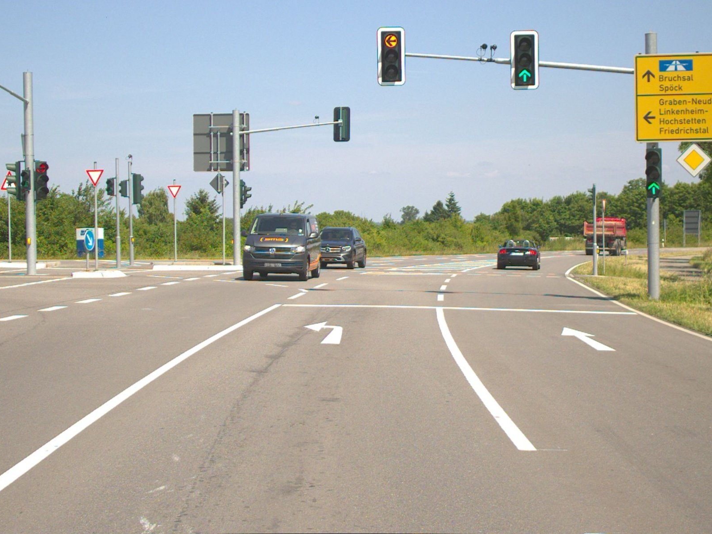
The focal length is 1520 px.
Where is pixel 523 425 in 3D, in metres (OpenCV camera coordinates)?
(1.33, 1.25, 12.19)

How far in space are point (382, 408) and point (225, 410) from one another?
1347 millimetres

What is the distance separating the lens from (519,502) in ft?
28.6

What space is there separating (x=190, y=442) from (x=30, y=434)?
1247 mm

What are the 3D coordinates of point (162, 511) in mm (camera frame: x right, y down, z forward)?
(-1060, 1330, 8340)

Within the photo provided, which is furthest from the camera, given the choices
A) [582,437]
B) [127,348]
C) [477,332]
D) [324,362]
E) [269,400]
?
[477,332]

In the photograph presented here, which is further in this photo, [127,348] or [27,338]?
[27,338]

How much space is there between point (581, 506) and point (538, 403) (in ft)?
17.0

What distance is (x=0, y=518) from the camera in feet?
26.4

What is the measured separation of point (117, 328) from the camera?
74.9 feet

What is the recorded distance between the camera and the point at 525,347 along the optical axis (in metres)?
20.6

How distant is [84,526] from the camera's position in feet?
25.8

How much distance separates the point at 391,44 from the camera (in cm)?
3542

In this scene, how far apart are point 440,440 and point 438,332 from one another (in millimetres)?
11634

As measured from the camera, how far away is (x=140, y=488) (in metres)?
8.99

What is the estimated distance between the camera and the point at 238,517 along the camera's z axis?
813 cm

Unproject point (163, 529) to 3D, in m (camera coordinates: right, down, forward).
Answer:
(-0.98, 1.33, 7.77)

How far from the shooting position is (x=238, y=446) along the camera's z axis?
10787mm

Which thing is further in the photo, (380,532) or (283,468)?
(283,468)

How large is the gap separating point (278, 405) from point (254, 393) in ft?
3.59

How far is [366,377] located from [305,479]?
21.1 feet

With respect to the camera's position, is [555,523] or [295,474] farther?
[295,474]

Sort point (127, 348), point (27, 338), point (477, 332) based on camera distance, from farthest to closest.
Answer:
point (477, 332) → point (27, 338) → point (127, 348)
